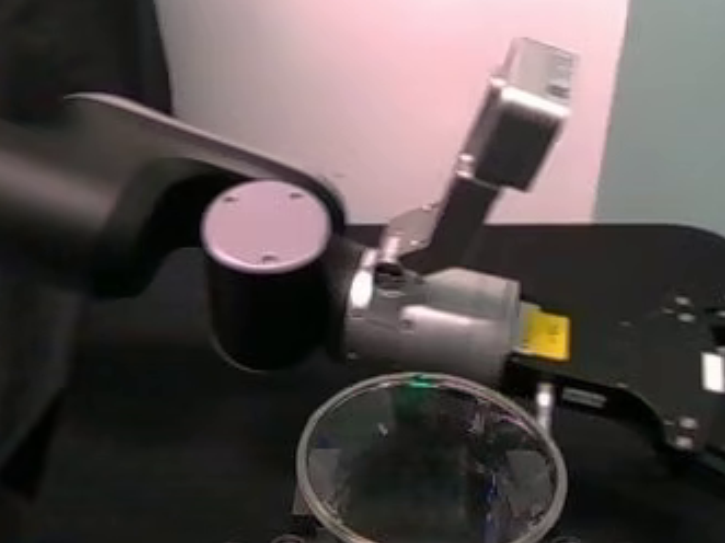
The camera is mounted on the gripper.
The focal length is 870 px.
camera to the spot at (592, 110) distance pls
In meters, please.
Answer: Around 1.089 m.
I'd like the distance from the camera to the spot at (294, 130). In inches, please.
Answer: The spot at (294, 130) sits about 42.1 in away.
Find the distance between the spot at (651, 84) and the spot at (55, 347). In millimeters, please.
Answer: It's about 744 mm.
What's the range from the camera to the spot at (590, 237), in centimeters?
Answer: The depth is 80.7 cm.
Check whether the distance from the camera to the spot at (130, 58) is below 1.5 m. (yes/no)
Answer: yes
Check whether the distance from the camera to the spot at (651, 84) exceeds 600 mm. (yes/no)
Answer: yes
